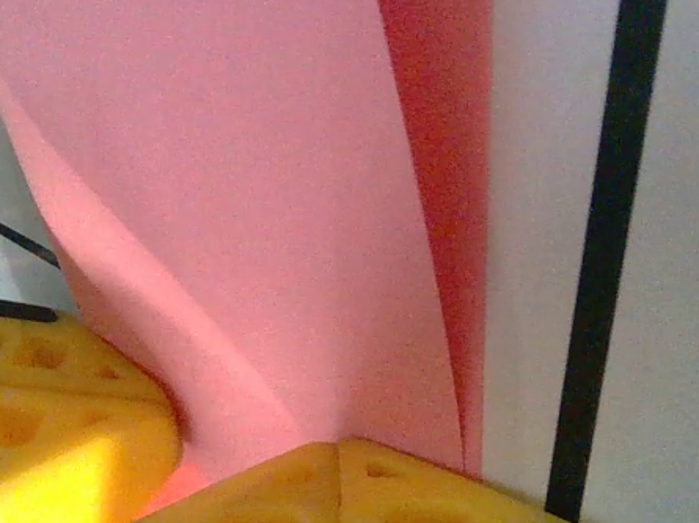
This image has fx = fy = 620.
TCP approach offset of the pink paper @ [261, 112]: 0.009 metres
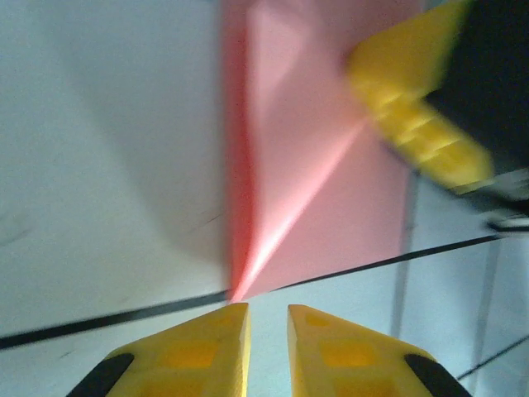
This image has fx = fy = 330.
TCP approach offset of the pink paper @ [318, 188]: 0.050 metres
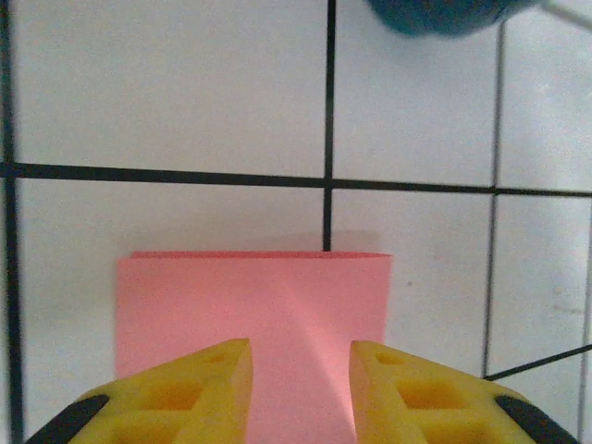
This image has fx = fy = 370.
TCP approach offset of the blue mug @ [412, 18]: 0.086 metres
